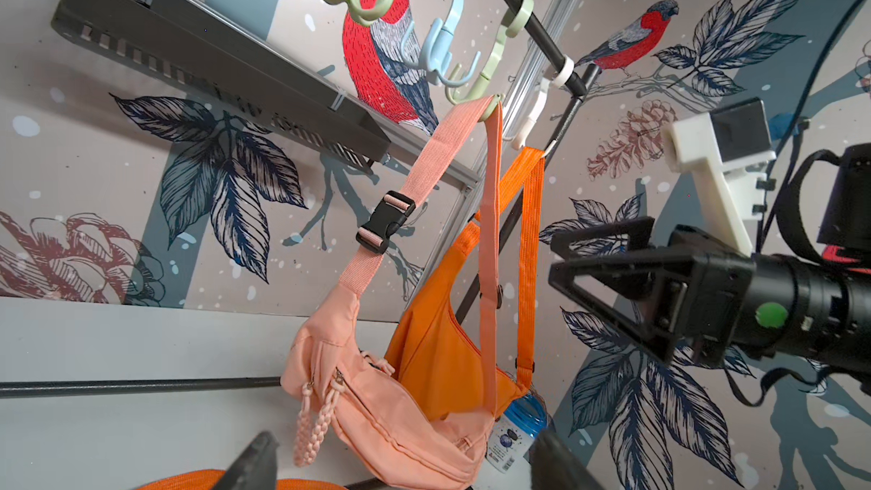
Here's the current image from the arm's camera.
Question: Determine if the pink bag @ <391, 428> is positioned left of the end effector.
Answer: Yep.

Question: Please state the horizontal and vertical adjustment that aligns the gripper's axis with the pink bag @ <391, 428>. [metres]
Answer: The gripper should go 0.011 m left and 0.260 m down.

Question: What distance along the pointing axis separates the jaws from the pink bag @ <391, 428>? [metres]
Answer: The pink bag @ <391, 428>: 0.203 m.

